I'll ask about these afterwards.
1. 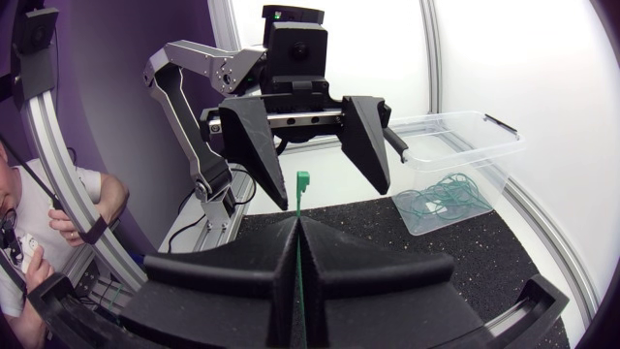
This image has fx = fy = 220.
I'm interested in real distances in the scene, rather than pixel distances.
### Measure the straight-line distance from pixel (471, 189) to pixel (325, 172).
41.8 centimetres.

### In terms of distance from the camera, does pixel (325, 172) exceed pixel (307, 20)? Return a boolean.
True

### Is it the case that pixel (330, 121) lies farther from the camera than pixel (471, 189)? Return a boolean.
False

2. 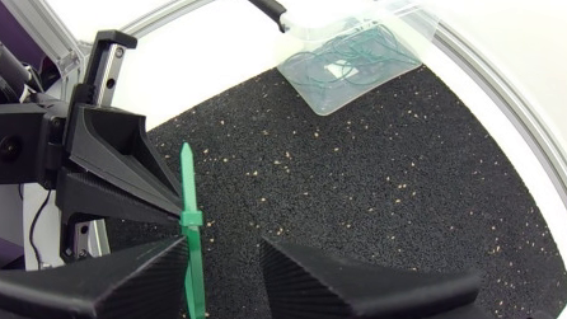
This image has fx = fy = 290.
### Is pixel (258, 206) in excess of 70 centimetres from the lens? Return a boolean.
False

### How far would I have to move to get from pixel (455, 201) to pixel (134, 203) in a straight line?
36.9 centimetres.

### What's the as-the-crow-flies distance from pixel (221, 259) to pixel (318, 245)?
11.8 centimetres.

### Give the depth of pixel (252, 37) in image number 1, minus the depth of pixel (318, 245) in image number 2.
33.0 centimetres.

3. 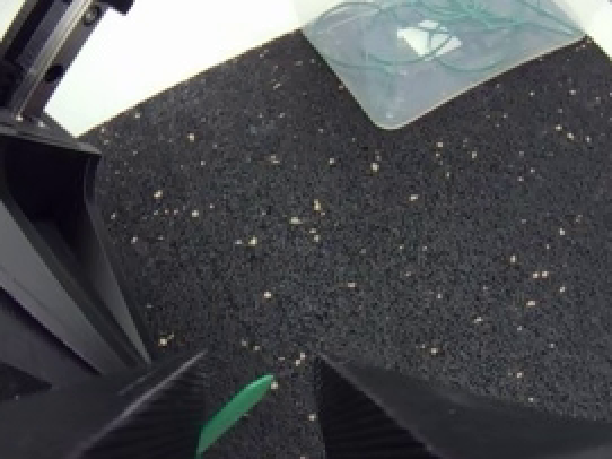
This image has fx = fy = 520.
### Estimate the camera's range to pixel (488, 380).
29.4 centimetres.

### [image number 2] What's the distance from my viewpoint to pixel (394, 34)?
34.6 centimetres.

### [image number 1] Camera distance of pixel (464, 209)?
34.1 centimetres.

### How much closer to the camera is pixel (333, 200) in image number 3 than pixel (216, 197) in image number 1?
10.4 centimetres.

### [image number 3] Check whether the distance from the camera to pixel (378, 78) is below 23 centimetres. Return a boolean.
False

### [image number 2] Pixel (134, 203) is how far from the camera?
12.1 centimetres.

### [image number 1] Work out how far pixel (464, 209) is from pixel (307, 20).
42.4 centimetres.

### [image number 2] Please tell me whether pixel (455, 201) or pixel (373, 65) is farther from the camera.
Pixel (373, 65).

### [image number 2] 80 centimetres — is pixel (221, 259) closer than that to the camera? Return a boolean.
True

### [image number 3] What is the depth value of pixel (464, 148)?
36.1 centimetres.

